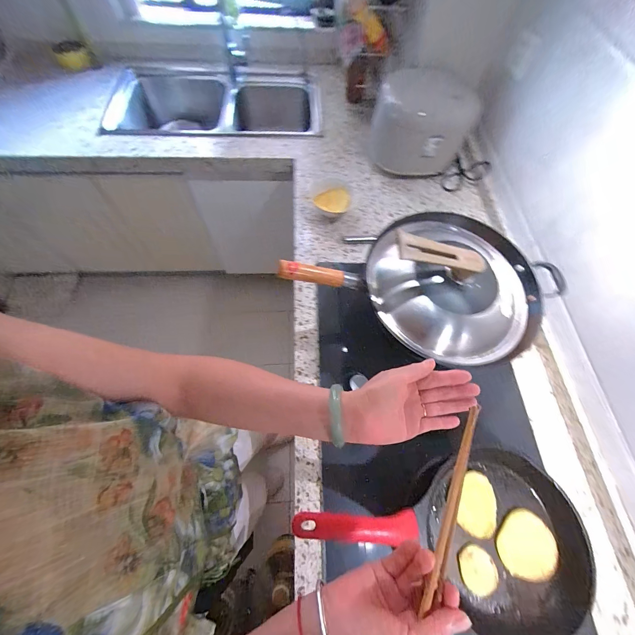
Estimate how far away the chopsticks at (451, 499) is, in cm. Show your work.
Edge pixels: (478, 405), (425, 615)
Physical size ≈ 20.8 cm
Apparent size = √((478 - 425)² + (615 - 405)²) = 217 px
Focal length ≈ 280 px
Depth = focal length · physical size / apparent size = 280 · 20.8 / 217 = 26.8 cm
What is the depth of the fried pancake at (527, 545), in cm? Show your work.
Edge pixels: (527, 509), (527, 581)
Physical size ≈ 11.4 cm
Apparent size = 581 - 509 = 72 px
Depth = focal length · physical size / apparent size = 280 · 11.4 / 72 = 44.3 cm
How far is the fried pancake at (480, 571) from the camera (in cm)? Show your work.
Edge pixels: (466, 545), (489, 596)
Physical size ≈ 8.5 cm
Apparent size = √((489 - 466)² + (596 - 545)²) = 56 px
Depth = focal length · physical size / apparent size = 280 · 8.5 / 56 = 42.5 cm
